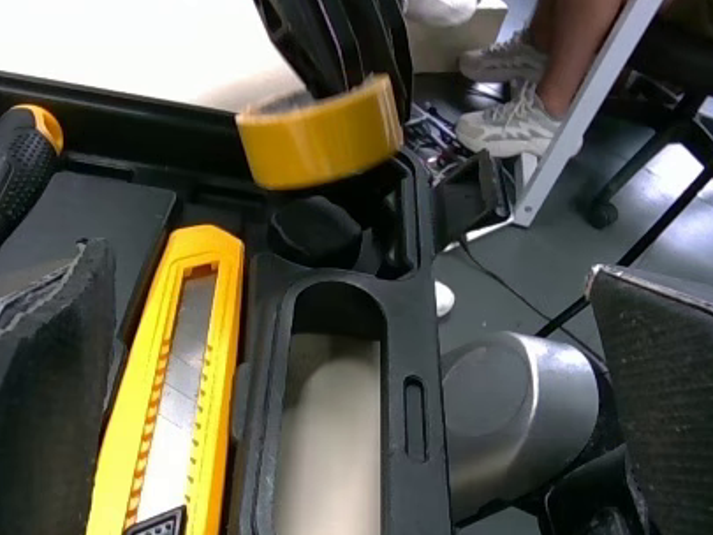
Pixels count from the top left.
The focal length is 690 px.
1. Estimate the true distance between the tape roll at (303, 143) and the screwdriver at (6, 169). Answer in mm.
Around 95 mm, point to point.
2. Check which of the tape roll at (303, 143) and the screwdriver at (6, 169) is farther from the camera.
It's the screwdriver.
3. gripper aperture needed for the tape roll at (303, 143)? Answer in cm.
Looks like 2.2 cm.
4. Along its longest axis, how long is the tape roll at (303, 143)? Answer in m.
Around 0.043 m long.
